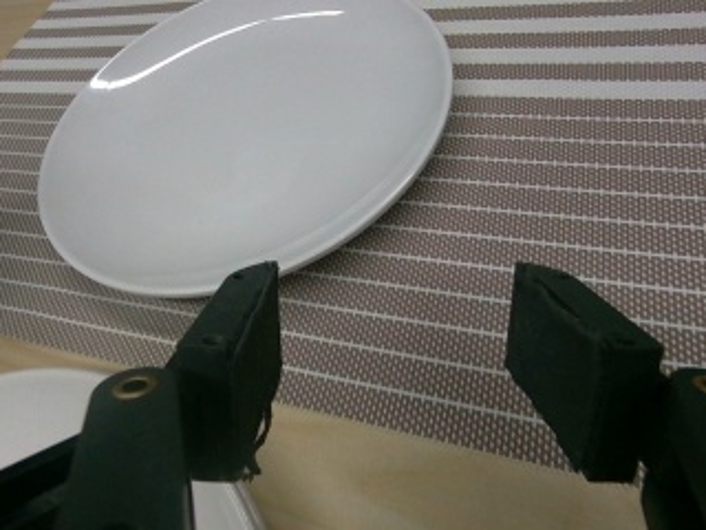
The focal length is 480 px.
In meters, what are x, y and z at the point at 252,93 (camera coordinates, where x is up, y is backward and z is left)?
(0.091, -0.254, 0.053)

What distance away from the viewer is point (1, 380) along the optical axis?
0.545 ft

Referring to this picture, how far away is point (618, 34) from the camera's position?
220 mm

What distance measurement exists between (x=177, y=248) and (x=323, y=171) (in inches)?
2.82

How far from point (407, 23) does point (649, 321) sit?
0.568 feet

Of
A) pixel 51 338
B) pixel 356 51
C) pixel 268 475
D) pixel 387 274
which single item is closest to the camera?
pixel 268 475

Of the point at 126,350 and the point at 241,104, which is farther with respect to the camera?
the point at 241,104

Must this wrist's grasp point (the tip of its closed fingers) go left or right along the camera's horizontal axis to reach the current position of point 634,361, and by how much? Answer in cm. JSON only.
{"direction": "right", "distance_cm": 3.0}

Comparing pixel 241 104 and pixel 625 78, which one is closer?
pixel 625 78

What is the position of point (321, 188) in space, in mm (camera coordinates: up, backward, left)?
(33, -208, 14)

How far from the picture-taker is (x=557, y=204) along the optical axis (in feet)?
0.594

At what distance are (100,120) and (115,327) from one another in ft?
0.416

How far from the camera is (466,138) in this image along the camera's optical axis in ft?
0.682

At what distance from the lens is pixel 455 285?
6.84 inches

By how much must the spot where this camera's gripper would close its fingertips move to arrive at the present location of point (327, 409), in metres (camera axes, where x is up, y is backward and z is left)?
(-0.042, -0.049, 0.018)

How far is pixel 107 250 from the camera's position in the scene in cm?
20.4

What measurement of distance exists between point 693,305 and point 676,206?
0.039m

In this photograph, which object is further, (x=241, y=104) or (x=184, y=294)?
(x=241, y=104)

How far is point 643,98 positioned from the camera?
19.8cm

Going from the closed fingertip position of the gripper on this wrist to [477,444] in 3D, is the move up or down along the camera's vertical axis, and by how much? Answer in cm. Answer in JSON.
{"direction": "down", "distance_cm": 4.8}

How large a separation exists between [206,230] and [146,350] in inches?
2.21

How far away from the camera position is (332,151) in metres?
0.219

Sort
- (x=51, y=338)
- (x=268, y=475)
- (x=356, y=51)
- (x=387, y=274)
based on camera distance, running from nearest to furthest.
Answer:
(x=268, y=475)
(x=387, y=274)
(x=51, y=338)
(x=356, y=51)

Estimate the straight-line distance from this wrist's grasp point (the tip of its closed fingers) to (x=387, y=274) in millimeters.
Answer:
70

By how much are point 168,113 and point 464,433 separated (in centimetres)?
22.1

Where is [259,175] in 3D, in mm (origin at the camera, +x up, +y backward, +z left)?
(41, -222, 43)

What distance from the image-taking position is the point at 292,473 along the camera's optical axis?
0.504 feet
